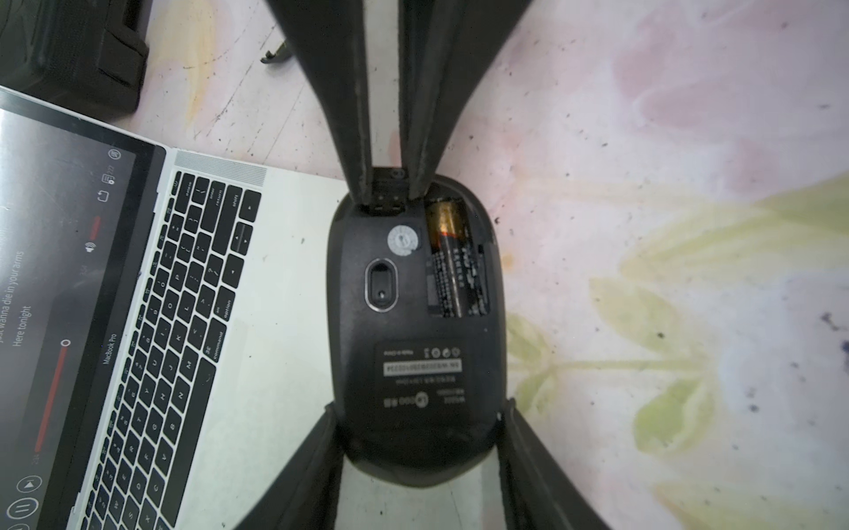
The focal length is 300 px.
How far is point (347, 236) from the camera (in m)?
0.094
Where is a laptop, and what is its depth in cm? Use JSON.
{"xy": [166, 391], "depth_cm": 19.3}
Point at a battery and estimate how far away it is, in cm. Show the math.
Position in the image: (455, 271)
Opposite edges: (445, 200), (461, 316)
Apparent size = √((461 - 445)² + (316 - 200)²) = 117 px
Physical size ≈ 3.6 cm
Depth = focal length · physical size / apparent size = 300 · 3.6 / 117 = 9.2 cm
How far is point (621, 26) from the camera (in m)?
0.111
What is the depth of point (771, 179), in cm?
8.9
